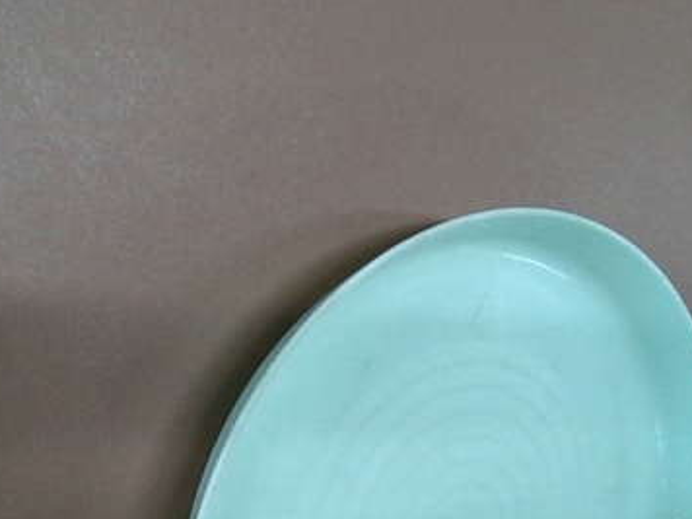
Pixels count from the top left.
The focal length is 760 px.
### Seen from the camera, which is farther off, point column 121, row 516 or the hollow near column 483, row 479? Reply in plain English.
Of point column 121, row 516 and the hollow near column 483, row 479, the more distant from the viewpoint is the hollow near column 483, row 479.

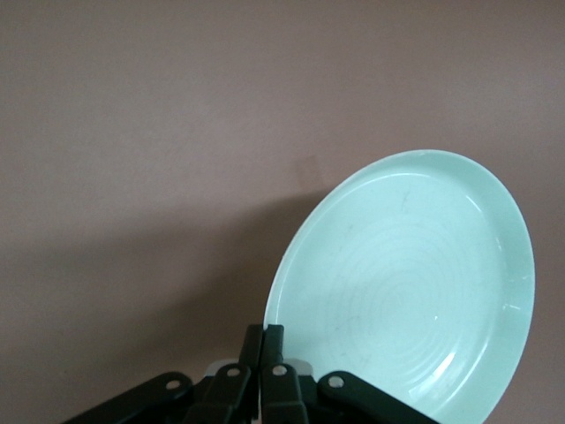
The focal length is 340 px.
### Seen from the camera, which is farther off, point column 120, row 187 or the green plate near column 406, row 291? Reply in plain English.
Of point column 120, row 187 and the green plate near column 406, row 291, the more distant from the viewpoint is point column 120, row 187.

